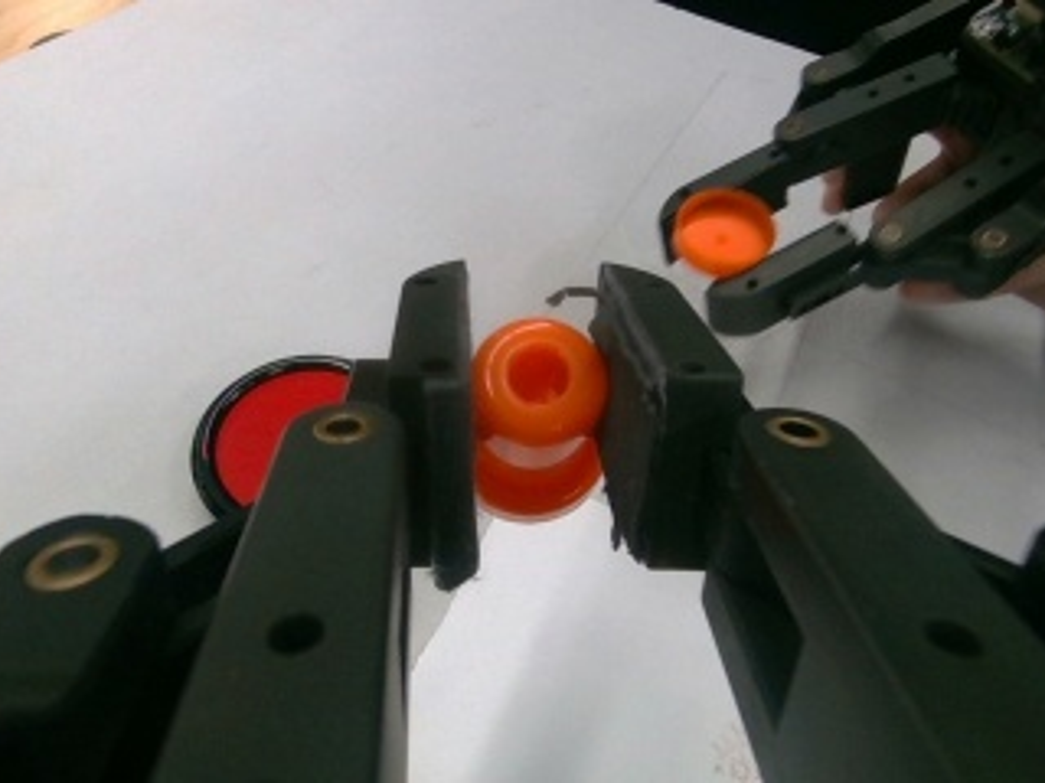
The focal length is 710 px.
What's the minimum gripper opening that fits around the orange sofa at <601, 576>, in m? I can't spot any orange sofa.
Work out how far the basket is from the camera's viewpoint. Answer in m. I'd need a view that shows the basket, and this one doesn't.
Give the pixel coordinates of the small orange bottle. <540, 406>
At which pixel can you see any cap, and how far away, in m? <723, 233>, 0.197 m
